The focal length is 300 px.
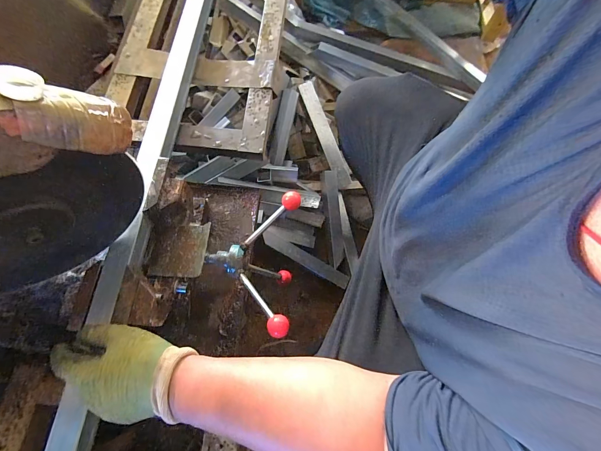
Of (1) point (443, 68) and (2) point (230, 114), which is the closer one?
(2) point (230, 114)

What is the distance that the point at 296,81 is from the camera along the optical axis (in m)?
0.99

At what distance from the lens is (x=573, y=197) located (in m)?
0.20

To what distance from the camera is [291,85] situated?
982mm

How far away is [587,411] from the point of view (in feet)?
0.59

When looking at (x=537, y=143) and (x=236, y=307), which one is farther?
(x=236, y=307)

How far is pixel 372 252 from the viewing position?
0.51 meters

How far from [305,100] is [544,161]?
2.720 feet

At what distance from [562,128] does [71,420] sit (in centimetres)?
62.2

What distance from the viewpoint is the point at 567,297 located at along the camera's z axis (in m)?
0.20

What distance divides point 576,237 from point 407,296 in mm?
244

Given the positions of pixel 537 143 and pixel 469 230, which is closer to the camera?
pixel 537 143

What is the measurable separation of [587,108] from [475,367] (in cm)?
20.6

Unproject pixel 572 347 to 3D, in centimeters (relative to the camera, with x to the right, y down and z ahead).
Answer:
(16.9, 7.6, 19.5)

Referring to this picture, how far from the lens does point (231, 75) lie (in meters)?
0.64

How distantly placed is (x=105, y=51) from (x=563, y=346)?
141.1 centimetres

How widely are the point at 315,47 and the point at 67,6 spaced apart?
0.80 metres

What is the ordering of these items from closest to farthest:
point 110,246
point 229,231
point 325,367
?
point 325,367
point 110,246
point 229,231

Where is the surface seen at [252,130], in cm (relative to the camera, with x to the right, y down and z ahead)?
(-9.9, -19.1, 59.0)

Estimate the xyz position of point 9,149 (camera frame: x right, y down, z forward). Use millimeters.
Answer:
(-249, -65, 239)

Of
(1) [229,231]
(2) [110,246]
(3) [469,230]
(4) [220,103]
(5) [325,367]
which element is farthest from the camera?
(4) [220,103]

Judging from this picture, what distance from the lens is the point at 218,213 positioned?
66.7 cm

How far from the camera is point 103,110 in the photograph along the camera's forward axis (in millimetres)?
285
